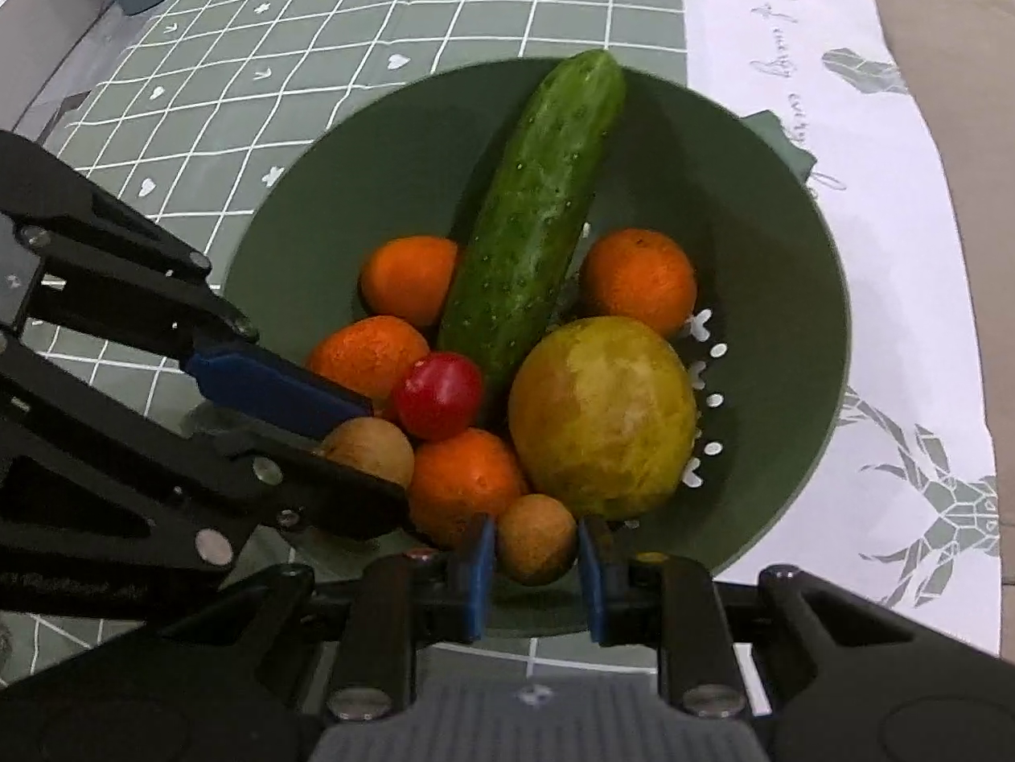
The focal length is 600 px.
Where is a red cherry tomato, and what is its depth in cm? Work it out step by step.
Position in the image: (439, 396)
Endpoints: (407, 374), (475, 425)
Size in the image = √((475 − 407)² + (425 − 374)²) = 85 px
True size ≈ 2.7 cm
Distance from the camera = focal length × true size / size in the image = 600 × 2.7 / 85 = 19.1 cm
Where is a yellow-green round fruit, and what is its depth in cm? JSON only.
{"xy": [602, 416], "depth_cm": 17.2}
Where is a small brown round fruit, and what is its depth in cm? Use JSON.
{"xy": [371, 448], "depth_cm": 15.5}
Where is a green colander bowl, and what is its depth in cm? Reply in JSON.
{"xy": [773, 263], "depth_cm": 19.4}
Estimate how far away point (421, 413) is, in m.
0.187
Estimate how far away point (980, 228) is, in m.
0.263
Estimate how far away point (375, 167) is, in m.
0.215
